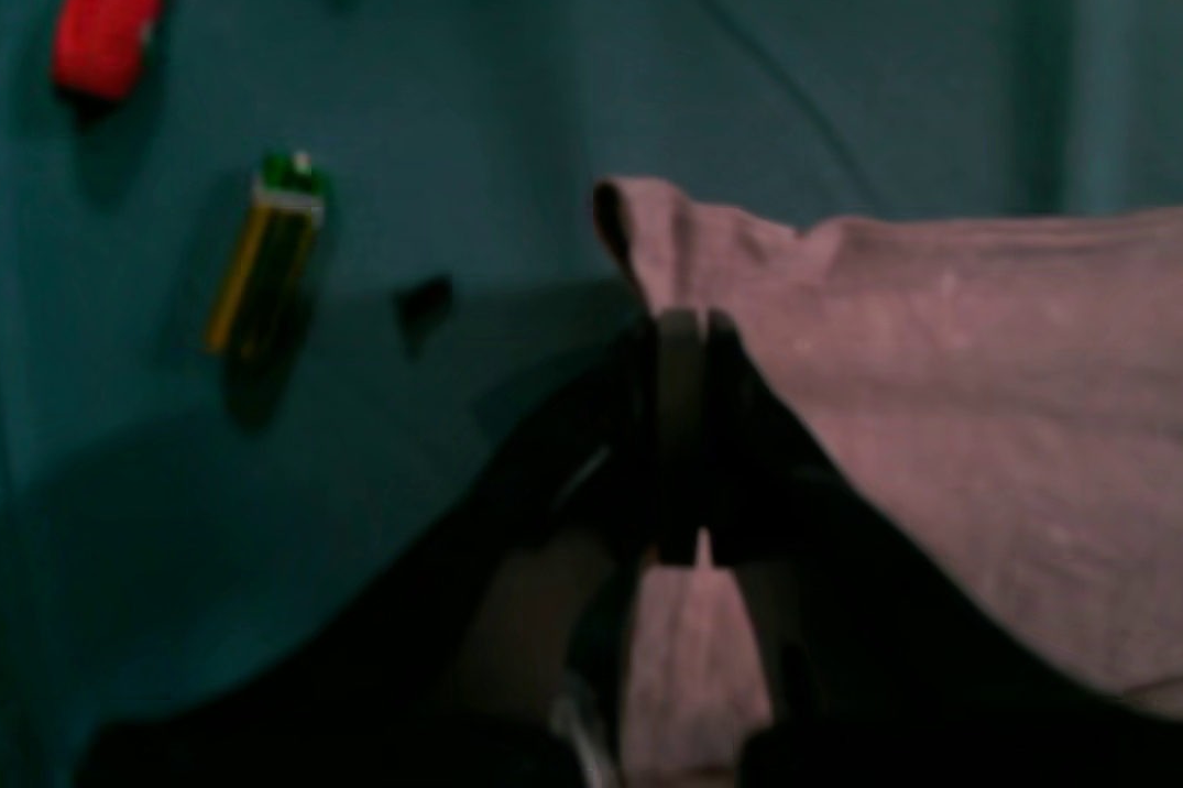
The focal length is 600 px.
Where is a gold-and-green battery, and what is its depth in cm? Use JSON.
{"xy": [260, 291], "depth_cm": 15.0}
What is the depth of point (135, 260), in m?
0.15
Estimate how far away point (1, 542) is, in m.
0.15
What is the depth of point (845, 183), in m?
0.17
